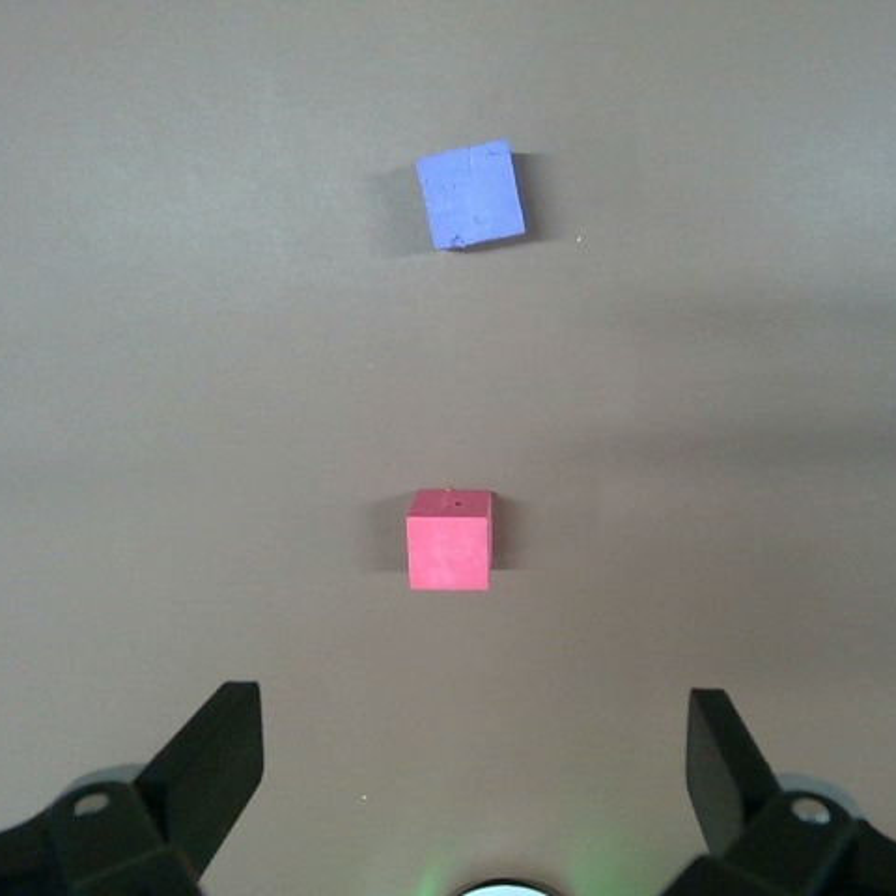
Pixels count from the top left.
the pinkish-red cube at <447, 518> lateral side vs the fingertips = Left
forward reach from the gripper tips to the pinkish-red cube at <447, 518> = 36.8 centimetres
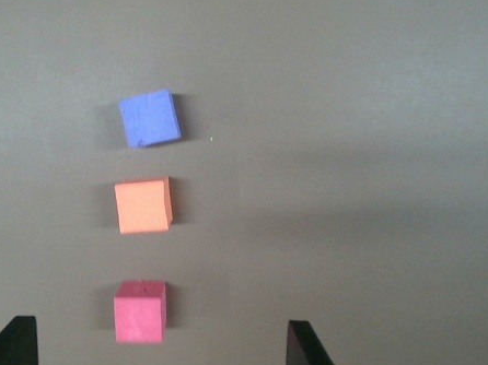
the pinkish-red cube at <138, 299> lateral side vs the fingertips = Left
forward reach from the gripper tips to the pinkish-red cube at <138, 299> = 36.0 centimetres
